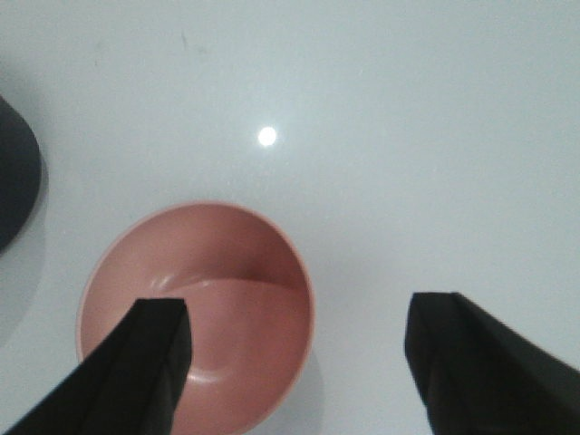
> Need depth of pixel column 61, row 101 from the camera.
~37.0 cm
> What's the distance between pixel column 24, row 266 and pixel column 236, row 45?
~24.0 cm
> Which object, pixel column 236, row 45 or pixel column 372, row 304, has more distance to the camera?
pixel column 236, row 45
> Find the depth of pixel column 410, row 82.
~36.8 cm
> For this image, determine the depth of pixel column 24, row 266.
~32.0 cm
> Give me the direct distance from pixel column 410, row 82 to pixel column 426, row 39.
~4.6 cm
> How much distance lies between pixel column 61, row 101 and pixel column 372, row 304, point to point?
~29.5 cm
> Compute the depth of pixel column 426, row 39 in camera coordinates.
~38.2 cm
